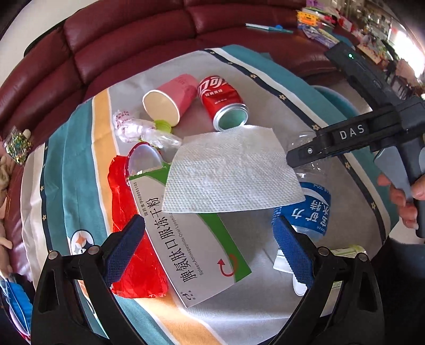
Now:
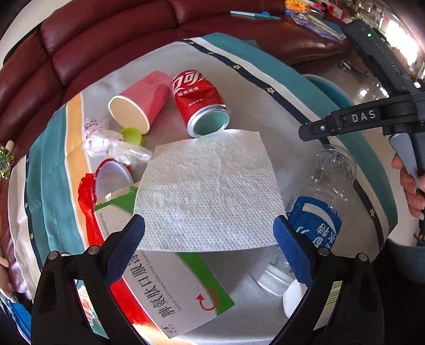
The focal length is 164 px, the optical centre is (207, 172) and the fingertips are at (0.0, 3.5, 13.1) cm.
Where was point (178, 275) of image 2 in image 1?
[202, 238]
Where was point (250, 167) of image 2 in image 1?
[266, 149]
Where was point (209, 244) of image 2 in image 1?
[233, 204]
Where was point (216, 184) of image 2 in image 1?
[239, 160]
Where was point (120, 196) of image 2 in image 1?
[153, 170]
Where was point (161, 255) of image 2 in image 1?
[188, 218]
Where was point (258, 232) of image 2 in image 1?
[276, 194]
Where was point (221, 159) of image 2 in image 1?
[242, 144]
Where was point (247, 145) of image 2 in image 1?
[263, 136]
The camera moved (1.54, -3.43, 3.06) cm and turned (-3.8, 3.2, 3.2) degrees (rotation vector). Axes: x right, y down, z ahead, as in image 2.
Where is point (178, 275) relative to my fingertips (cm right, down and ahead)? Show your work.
Same point in image 1: (202, 238)
Lens distortion: too large to triangulate
Depth by eye ≈ 11.9 cm
Right of the camera ≈ -2.5 cm
Down from the camera ≈ 8.8 cm
From the fingertips = (right, down, depth) - fingertips = (-2.5, 8.8, 11.9) - (0.0, 3.5, 13.1) = (-2.5, 5.3, -1.2) cm
Is that point where the fingertips would close? no
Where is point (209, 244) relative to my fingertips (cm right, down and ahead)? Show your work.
Same point in image 1: (233, 204)
Lens distortion: small
Corrected for the turn = (233, 204) rotated by (3.8, -3.2, -3.2) degrees = (225, 191)
Shift in y = 191 - 244 = -53 px
Pixels from centre = 191 - 172 = 19 px
Depth = (focal length × move down - pixels from centre × move ahead) / shift = (164 × (-3.43) - 19 × 3.06) / (-53) = (-562.52 - 58.14) / (-53) = -620.66 / (-53) = 11.7 cm
Right of the camera ≈ 0.1 cm
Down from the camera ≈ 5.4 cm
From the fingertips = (right, down, depth) - fingertips = (0.1, 5.4, 11.7) - (0.0, 3.5, 13.1) = (0.1, 1.9, -1.4) cm
Is that point where the fingertips would close? maybe
